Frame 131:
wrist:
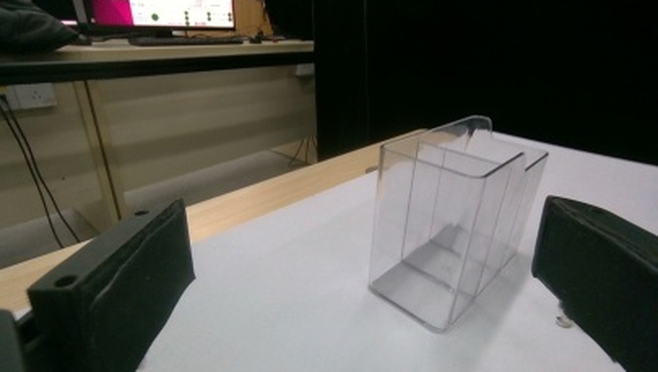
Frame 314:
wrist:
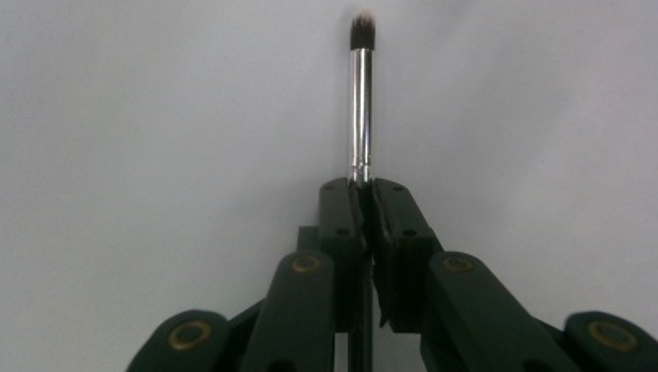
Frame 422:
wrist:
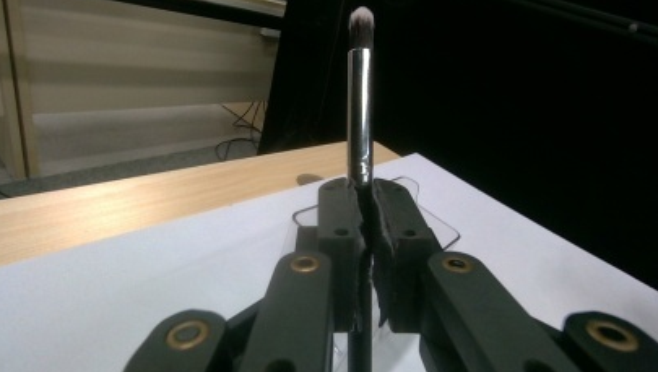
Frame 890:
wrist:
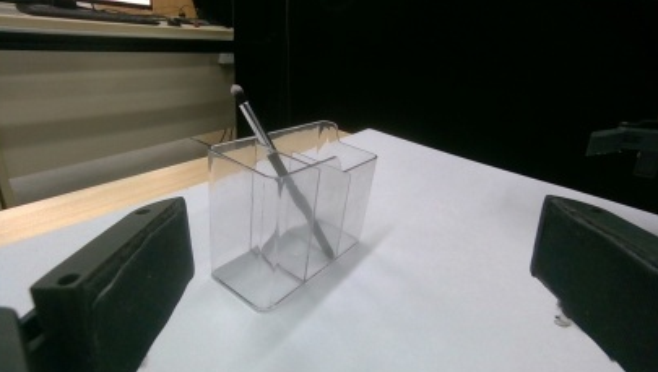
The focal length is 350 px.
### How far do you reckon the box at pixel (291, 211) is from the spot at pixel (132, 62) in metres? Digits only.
1.47

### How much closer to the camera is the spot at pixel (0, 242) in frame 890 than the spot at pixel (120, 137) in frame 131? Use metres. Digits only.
0.97

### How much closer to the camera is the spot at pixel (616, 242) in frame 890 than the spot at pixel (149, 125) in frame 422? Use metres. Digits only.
1.67

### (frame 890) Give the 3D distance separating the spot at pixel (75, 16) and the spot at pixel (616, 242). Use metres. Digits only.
1.62

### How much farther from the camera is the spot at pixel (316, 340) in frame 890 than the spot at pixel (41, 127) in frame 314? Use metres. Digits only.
0.12

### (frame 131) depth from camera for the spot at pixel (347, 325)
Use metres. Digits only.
0.21

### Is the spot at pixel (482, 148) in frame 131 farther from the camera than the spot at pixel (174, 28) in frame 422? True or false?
False

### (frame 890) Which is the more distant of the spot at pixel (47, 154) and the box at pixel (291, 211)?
spot at pixel (47, 154)

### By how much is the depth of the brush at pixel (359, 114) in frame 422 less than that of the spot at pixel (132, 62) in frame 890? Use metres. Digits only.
1.29

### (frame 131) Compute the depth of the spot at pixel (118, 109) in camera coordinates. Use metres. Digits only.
1.23

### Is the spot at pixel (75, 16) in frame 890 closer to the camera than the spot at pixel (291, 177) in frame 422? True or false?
False

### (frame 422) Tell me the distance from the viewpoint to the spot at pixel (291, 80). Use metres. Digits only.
1.40

